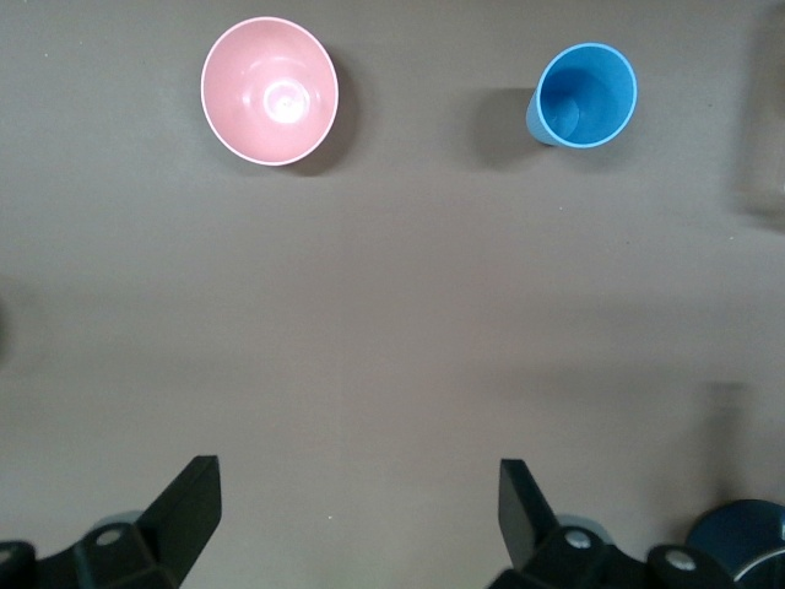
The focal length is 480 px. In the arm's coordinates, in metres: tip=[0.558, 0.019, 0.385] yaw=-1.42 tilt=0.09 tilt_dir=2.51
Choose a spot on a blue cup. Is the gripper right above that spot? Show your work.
Blue cup: pixel (584, 98)
Going straight down, the gripper lands at: (403, 288)
Gap right in the image ≈ 0.184 m
Gap up in the image ≈ 0.196 m
Image right, in the arm's axes = (cos(yaw), sin(yaw)) = (cos(-1.42), sin(-1.42)) = (0.150, -0.989)
Image up, in the arm's axes = (-sin(yaw), cos(yaw)) = (0.989, 0.150)
Move = gap right × image right + gap up × image up = 0.184 × (0.150, -0.989) + 0.196 × (0.989, 0.150) = (0.221, -0.153) m
Goal = tip + move = (0.558, 0.019) + (0.221, -0.153) = (0.779, -0.134) m
Length of the move = √(0.221² + (-0.153)²) = 0.269 m
Lined up (within 0.02 m)? 0.269 ≥ 0.02, so no
